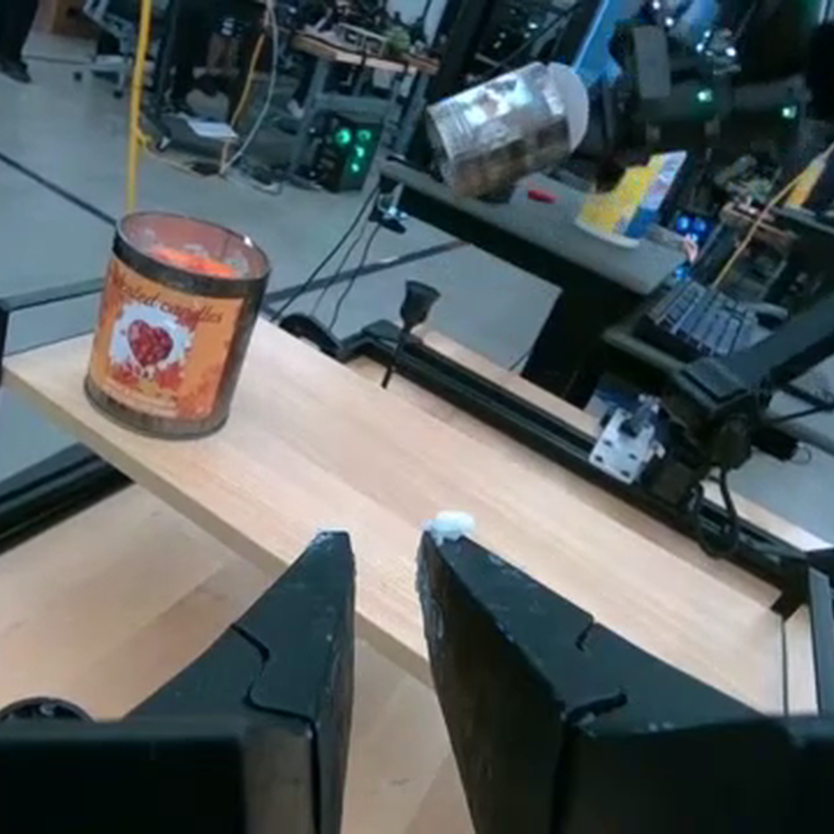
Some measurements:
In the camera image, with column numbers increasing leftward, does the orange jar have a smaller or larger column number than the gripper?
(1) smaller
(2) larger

2

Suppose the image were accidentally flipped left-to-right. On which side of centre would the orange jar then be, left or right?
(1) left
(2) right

2

